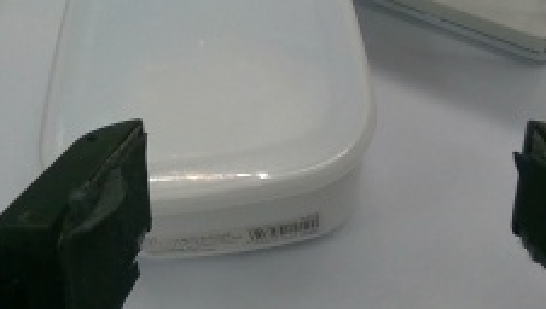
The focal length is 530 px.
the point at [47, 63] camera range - 28.6 centimeters.
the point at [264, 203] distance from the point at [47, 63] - 17.6 centimeters.
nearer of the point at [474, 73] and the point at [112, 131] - The point at [112, 131].
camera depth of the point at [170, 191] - 16.3 centimeters.
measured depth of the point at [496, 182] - 22.0 centimeters.
